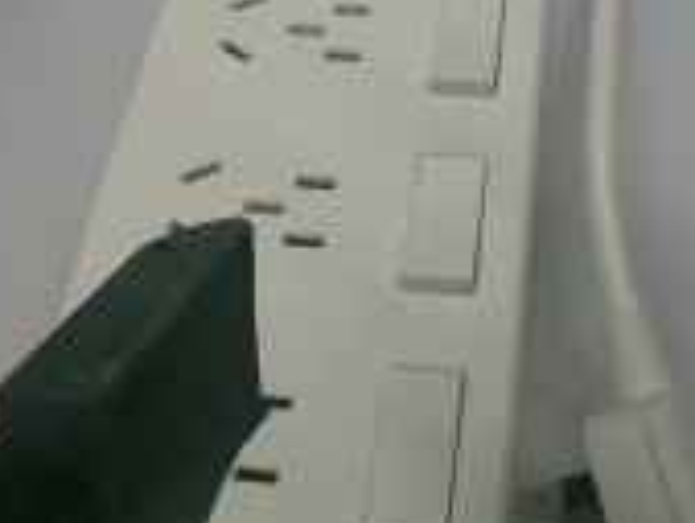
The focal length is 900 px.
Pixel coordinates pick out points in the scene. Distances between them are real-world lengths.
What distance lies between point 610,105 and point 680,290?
42mm

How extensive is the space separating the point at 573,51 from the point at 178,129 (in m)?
0.094

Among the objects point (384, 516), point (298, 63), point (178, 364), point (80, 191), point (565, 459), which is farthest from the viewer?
point (80, 191)

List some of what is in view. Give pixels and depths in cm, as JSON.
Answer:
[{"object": "white plug", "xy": [668, 508], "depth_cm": 13.2}]

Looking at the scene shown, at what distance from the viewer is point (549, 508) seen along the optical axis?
6.04 inches

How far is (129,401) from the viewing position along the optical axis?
0.074 m

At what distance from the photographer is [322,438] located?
157 millimetres

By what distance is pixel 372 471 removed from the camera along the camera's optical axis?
0.500ft

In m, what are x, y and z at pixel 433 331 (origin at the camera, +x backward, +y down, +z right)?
(-0.161, 0.012, 0.016)

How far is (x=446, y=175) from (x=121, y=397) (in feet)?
0.365

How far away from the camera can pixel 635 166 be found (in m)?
0.196

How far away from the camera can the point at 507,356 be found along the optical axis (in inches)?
6.16

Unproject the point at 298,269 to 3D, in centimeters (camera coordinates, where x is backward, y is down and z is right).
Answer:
(-17.2, 0.1, -0.9)

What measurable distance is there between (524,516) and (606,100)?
0.278ft

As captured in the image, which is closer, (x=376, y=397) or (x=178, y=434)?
(x=178, y=434)

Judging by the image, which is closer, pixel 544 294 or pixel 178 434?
pixel 178 434

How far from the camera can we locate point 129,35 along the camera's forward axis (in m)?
0.236

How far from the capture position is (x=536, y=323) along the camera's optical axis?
0.603ft
